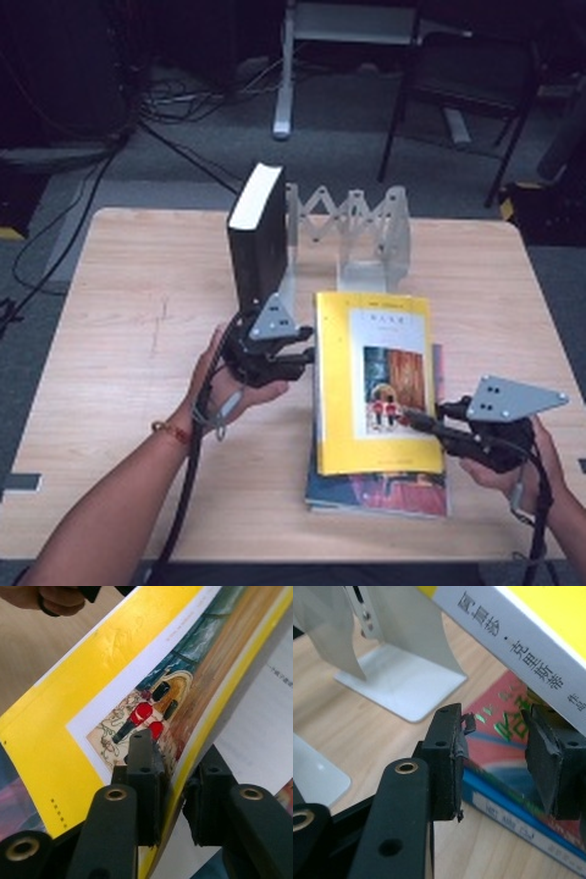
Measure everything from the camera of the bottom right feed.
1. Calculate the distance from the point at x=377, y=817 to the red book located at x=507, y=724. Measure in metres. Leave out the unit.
0.135
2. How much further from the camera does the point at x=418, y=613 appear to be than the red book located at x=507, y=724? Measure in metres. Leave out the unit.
0.098
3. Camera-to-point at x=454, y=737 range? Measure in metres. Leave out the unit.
0.093
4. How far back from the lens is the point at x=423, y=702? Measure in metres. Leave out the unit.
0.275
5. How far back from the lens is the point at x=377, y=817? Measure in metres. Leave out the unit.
0.061
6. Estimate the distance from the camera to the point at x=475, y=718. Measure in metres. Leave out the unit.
0.187
